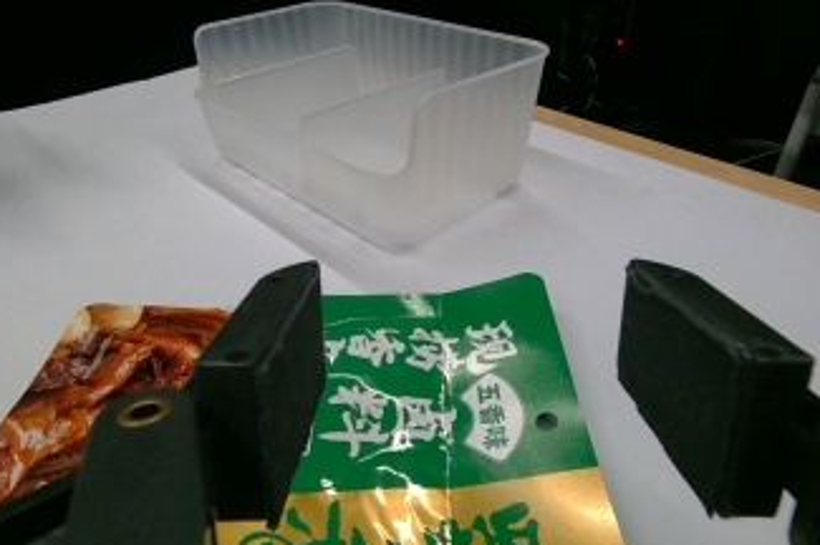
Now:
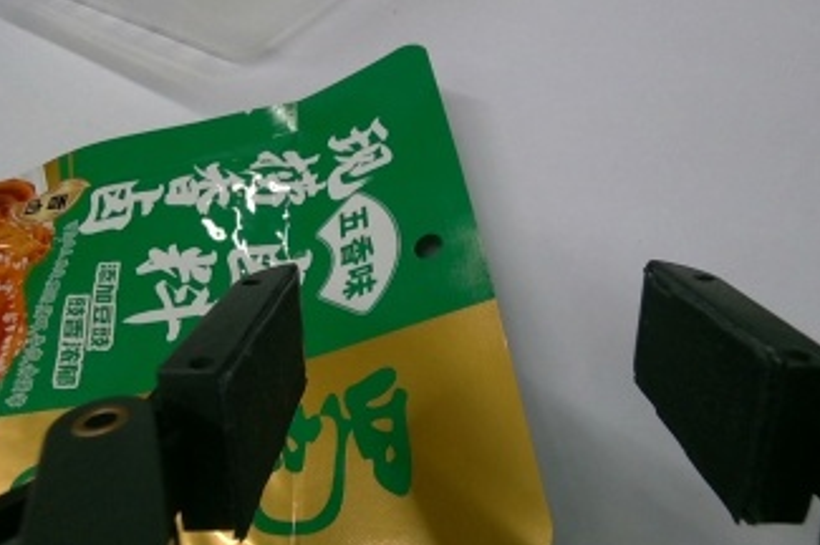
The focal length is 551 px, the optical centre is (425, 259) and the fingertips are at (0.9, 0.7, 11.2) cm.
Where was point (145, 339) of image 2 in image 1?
[333, 452]
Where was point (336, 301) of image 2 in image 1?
[478, 449]
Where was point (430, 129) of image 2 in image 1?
[545, 337]
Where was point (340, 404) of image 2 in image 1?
[487, 523]
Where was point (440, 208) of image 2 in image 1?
[554, 395]
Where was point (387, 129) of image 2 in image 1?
[512, 330]
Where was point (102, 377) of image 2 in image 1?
[303, 477]
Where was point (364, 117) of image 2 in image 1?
[494, 317]
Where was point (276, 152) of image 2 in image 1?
[426, 330]
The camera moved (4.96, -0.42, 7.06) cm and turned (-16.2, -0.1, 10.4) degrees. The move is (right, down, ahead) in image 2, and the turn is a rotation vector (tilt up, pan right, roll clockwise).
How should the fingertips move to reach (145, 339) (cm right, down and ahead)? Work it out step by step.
Match in image 1: (333, 452)
Lens distortion: small
Corrected for the turn = (333, 452) rotated by (16.2, 0.1, -10.4) degrees = (360, 302)
Parallax in x = 360 - 145 = 215 px
Pixels from centre = 360 - 425 = -65 px
Depth = (focal length * move right - pixels from centre * move ahead) / parallax = (551 * 4.96 - (-65) * 7.06) / 215 = (2732.96 - (-458.9)) / 215 = 3191.86 / 215 = 14.8 cm
Right of the camera = (x - centre x) * depth / focal length = (145 - 425) * 14.8 / 551 = -7.5 cm
Down from the camera = (y - centre y) * depth / focal length = (339 - 259) * 14.8 / 551 = 2.1 cm
Offset = (right, down, depth) - fingertips = (-7.5, 2.1, 14.8) - (0.9, 0.7, 11.2) = (-8.4, 1.4, 3.6) cm
Between the fingers? no
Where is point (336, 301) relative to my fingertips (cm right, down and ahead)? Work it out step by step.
Match in image 1: (478, 449)
Lens distortion: small
Corrected for the turn = (478, 449) rotated by (16.2, 0.1, -10.4) degrees = (494, 275)
Parallax in x = 494 - 336 = 158 px
Pixels from centre = 494 - 425 = 69 px
Depth = (focal length * move right - pixels from centre * move ahead) / parallax = (551 * 4.96 - 69 * 7.06) / 158 = (2732.96 - 487.14) / 158 = 2245.82 / 158 = 14.2 cm
Right of the camera = (x - centre x) * depth / focal length = (336 - 425) * 14.2 / 551 = -2.3 cm
Down from the camera = (y - centre y) * depth / focal length = (301 - 259) * 14.2 / 551 = 1.1 cm
Offset = (right, down, depth) - fingertips = (-2.3, 1.1, 14.2) - (0.9, 0.7, 11.2) = (-3.2, 0.4, 3.0) cm
Between the fingers? no
